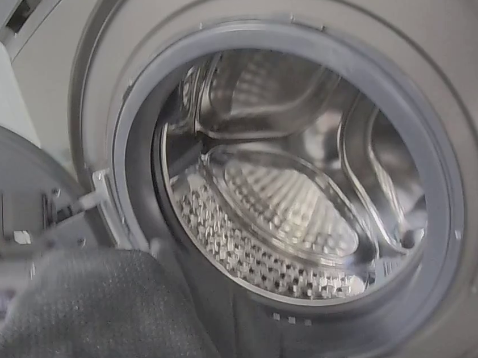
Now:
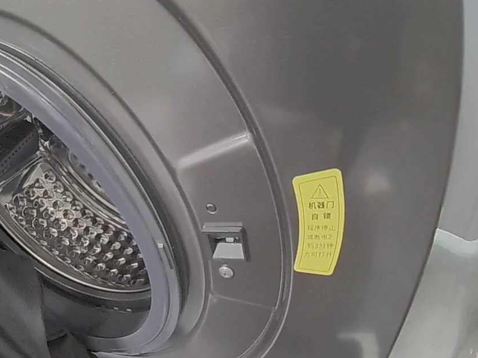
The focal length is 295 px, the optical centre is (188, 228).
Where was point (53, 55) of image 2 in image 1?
[406, 52]
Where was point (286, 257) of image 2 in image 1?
out of view
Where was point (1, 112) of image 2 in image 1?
[171, 120]
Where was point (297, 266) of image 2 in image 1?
out of view
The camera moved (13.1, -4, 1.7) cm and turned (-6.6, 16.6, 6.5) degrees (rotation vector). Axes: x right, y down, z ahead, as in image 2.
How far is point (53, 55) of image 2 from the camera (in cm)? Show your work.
Match in image 1: (406, 52)
Lens distortion: too large to triangulate
Estimated depth ≈ 12.0 cm
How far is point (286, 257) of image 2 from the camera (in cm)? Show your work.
Match in image 1: out of view, so can't triangulate
Estimated depth ≈ 14.0 cm
